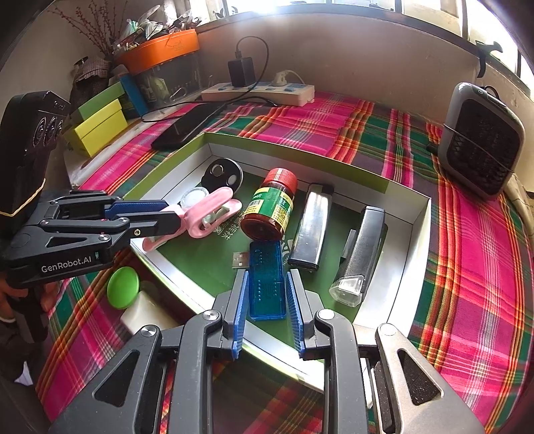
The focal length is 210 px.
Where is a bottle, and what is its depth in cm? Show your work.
Position in the image: (266, 219)
Edges: (252, 196), (290, 214)
Size in the image = √((290 − 252)² + (214 − 196)²) = 42 px
True size ≈ 2.9 cm
Depth = focal length × true size ÷ size in the image = 210 × 2.9 ÷ 42 = 14.5 cm
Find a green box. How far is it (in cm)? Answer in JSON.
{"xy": [115, 88], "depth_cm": 34.4}
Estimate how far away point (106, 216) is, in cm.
13.0
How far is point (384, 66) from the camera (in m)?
0.26
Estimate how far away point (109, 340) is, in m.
0.12
